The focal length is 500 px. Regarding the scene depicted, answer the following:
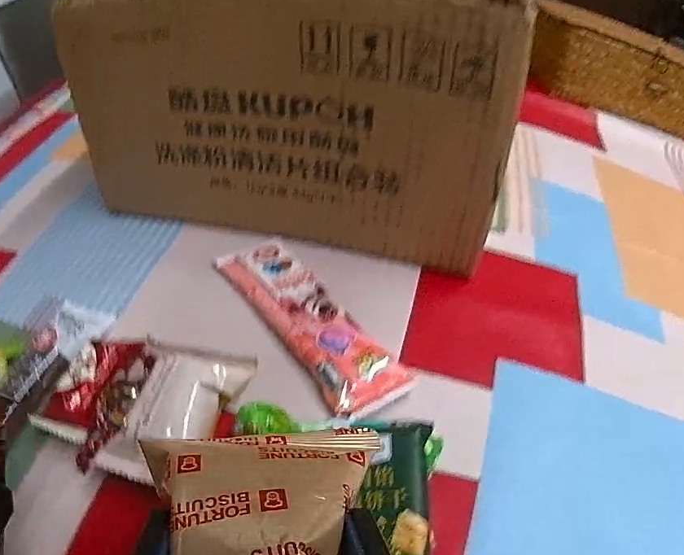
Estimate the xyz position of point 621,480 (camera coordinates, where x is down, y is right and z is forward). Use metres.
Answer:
(0.083, 0.133, 0.193)

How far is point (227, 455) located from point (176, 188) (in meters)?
0.207

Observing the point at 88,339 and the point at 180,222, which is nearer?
the point at 88,339

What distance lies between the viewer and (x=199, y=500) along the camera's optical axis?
99mm

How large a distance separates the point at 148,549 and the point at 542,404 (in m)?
0.192

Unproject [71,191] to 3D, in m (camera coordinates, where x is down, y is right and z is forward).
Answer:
(-0.073, -0.197, 0.335)

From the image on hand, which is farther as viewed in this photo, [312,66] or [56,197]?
[56,197]

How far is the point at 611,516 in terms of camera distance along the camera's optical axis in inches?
7.09

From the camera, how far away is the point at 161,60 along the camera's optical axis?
22.0cm

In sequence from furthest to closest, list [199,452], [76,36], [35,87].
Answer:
[35,87], [76,36], [199,452]

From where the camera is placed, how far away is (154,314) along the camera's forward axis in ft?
0.813

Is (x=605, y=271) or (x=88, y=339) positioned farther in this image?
(x=605, y=271)

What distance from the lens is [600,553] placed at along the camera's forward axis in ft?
0.550

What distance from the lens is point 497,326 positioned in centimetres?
25.3

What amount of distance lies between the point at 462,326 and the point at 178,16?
20.2cm

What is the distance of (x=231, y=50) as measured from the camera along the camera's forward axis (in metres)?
0.212

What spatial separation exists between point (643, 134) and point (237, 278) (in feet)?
1.588

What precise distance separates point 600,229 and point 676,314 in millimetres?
82

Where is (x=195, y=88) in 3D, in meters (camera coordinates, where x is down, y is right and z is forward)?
(-0.096, -0.067, 0.230)

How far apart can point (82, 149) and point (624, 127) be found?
54.2 centimetres

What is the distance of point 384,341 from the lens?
241mm

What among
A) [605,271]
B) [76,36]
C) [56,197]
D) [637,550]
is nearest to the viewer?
[637,550]

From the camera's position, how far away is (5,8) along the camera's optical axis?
65.4cm
